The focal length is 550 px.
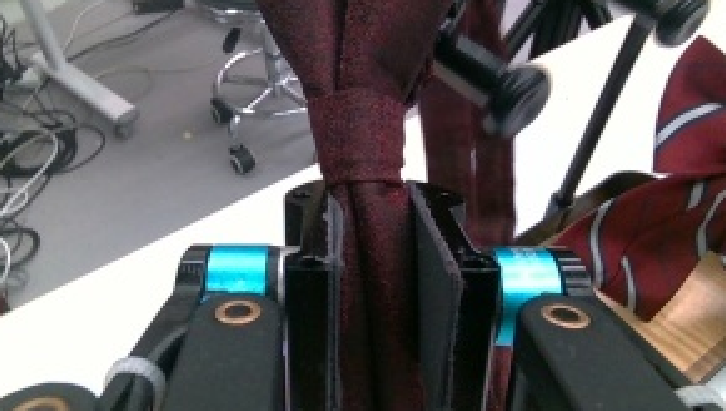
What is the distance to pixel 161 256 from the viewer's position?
334 mm

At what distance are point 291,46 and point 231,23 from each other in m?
1.053

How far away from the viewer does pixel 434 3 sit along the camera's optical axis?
0.282ft

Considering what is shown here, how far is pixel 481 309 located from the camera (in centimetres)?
7.6

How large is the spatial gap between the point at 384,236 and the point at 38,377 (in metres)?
0.276

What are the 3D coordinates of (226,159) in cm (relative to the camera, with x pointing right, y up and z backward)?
(-34.5, 11.7, -134.7)

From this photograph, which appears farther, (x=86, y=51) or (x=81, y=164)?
(x=86, y=51)

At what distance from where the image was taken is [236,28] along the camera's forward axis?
3.721 ft

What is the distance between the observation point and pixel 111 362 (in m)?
0.283

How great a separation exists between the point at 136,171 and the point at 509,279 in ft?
4.511

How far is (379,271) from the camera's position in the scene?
8.9cm

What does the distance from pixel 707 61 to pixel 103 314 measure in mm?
321

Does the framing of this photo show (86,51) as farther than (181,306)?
Yes

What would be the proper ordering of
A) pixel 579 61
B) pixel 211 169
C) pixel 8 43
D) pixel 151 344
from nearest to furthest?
pixel 151 344, pixel 579 61, pixel 211 169, pixel 8 43

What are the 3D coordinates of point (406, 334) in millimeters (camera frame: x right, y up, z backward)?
(7, -21, -90)

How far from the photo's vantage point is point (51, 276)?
3.625 ft

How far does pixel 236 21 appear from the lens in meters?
1.047
